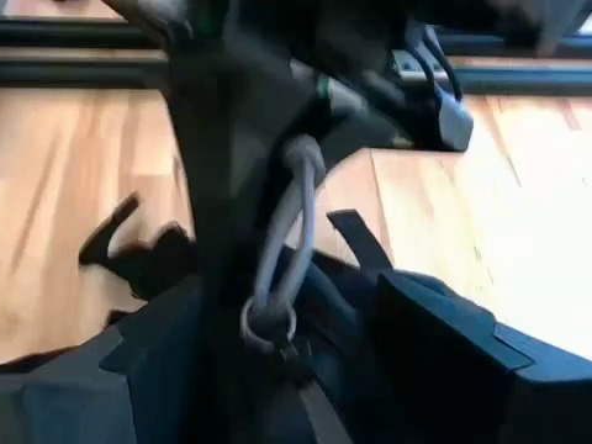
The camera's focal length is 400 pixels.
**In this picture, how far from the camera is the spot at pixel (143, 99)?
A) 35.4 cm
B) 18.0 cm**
A) 35.4 cm

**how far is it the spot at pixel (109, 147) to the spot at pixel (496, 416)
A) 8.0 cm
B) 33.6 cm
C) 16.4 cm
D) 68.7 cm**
B) 33.6 cm

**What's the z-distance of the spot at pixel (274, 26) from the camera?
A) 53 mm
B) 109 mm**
B) 109 mm

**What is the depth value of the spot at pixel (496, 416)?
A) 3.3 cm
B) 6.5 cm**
B) 6.5 cm

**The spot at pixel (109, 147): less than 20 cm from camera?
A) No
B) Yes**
A) No

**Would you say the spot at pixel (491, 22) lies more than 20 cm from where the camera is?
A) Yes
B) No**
B) No

